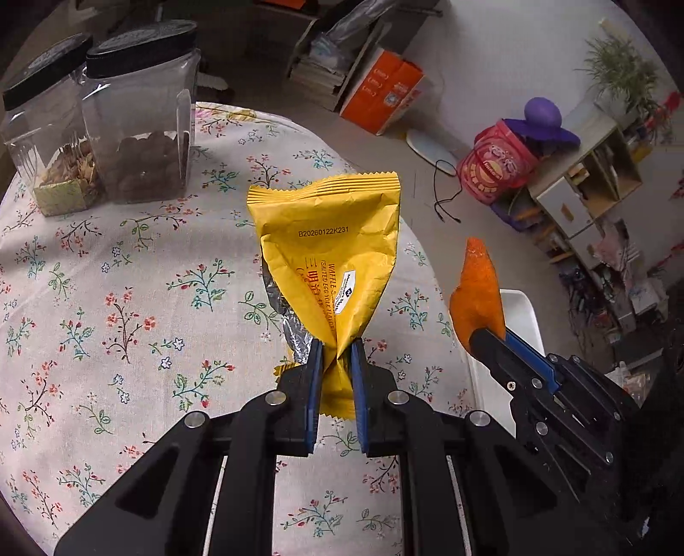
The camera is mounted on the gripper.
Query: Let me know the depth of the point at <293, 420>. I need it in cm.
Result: 7.2 centimetres
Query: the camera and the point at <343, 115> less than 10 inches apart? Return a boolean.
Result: false
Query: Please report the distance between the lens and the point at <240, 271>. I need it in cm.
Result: 21.1 centimetres
